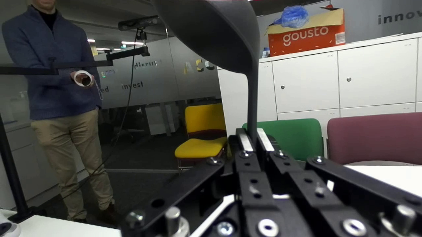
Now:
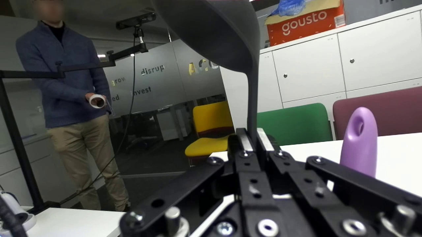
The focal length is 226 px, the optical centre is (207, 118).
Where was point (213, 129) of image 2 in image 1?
[204, 130]
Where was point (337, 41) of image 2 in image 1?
[337, 58]
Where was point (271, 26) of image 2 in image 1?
[272, 35]
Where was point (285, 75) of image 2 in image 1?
[282, 87]
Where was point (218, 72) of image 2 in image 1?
[214, 74]
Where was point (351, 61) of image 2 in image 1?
[348, 79]
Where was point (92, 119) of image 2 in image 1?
[81, 113]
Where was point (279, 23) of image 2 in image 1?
[280, 33]
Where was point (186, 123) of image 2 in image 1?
[175, 118]
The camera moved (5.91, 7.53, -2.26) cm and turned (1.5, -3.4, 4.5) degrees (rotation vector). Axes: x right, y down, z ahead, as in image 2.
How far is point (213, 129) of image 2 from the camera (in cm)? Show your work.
In image 1: (204, 130)
Lens distortion: small
Corrected for the turn = (204, 130) rotated by (-1.5, 3.4, -4.5) degrees = (219, 136)
Shift in y = 136 - 129 = 7 px, too small to triangulate
Estimated depth ≈ 235.6 cm
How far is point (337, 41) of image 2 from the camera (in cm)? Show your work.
In image 1: (337, 58)
Lens distortion: small
Corrected for the turn = (337, 58) rotated by (-1.5, 3.4, -4.5) degrees = (349, 51)
Shift in x = 349 - 337 = 12 px
Pixels from centre = 349 - 207 = 142 px
Depth = (focal length * move right - pixels from centre * move ahead) / shift = (226 * 5.91 - 142 * (-2.26)) / 12 = (1335.66 - (-320.92)) / 12 = 1656.58 / 12 = 138.0 cm
